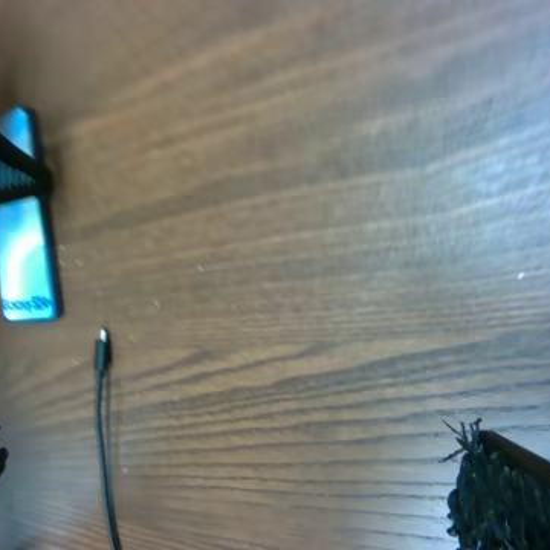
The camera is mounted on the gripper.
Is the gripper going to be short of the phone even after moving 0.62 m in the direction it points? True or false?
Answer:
False
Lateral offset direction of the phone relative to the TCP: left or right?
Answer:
Left
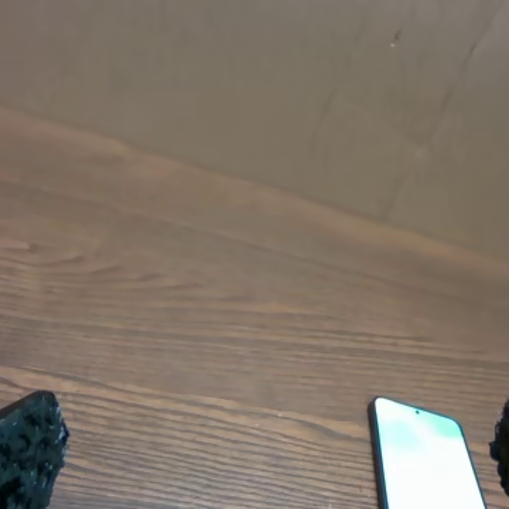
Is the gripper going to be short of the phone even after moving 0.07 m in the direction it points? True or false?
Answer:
True
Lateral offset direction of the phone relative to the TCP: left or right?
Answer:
Right
